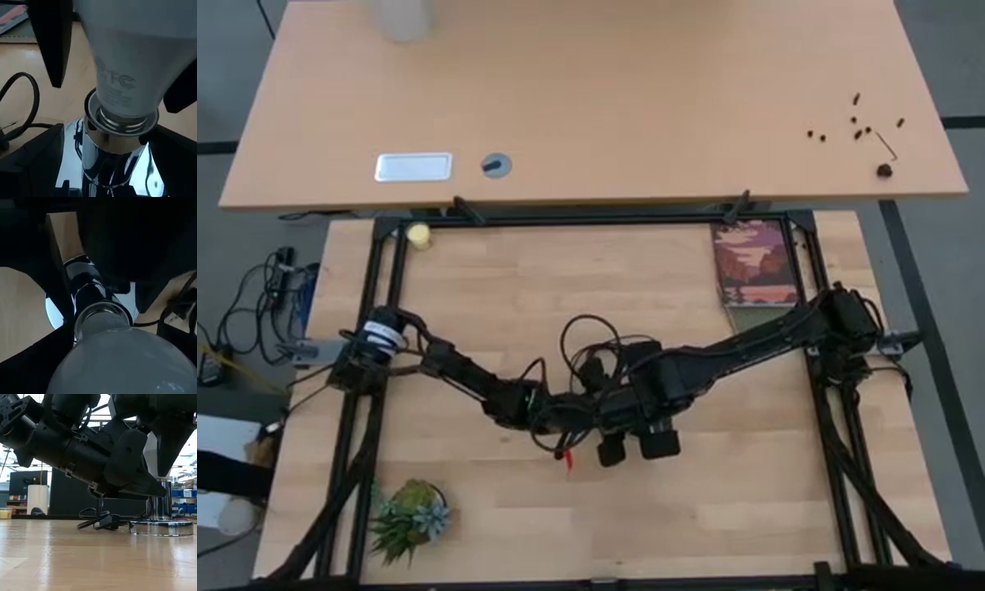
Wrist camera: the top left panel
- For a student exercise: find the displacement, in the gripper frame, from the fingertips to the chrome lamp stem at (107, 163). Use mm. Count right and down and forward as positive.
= 1, 18, -8
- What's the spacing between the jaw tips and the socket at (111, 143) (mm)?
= 19
